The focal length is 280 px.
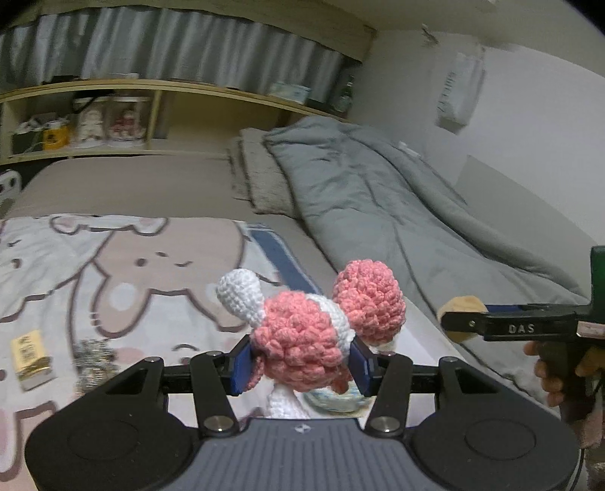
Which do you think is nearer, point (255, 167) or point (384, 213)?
point (384, 213)

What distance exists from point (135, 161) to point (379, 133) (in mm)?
939

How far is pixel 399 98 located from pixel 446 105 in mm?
367

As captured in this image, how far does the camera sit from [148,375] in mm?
80

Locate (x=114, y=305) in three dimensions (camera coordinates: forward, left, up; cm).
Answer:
(37.0, 29.3, -4.7)

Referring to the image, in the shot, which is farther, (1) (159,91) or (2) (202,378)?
(1) (159,91)

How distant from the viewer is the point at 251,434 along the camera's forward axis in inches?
2.23

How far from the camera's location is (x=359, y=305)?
0.156 metres

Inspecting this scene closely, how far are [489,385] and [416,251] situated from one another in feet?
1.889

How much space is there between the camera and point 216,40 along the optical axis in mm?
947

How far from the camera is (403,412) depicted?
64mm

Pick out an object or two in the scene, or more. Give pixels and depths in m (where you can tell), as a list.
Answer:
- cartoon-print blanket (114,272): 0.422 m
- yellow packet (31,355)

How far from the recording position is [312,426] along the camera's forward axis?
0.060 metres

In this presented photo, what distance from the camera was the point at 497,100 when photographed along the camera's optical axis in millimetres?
713

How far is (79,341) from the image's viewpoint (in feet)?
0.941

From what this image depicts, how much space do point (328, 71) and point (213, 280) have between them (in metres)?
1.429

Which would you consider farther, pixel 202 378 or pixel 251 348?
pixel 251 348

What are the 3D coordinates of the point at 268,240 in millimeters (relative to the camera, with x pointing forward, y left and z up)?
(670, 80, 84)
